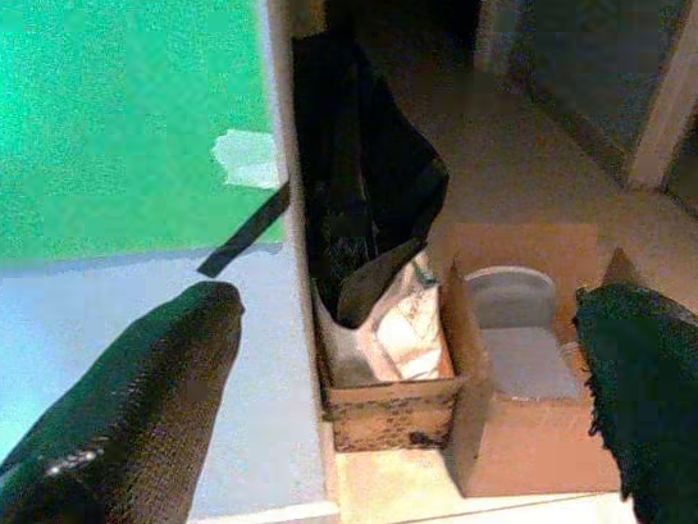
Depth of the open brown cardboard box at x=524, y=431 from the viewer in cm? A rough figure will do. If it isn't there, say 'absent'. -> It's 70 centimetres away.
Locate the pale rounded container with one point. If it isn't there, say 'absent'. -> x=511, y=295
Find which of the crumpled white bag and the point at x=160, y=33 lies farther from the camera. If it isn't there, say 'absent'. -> The crumpled white bag, by depth.
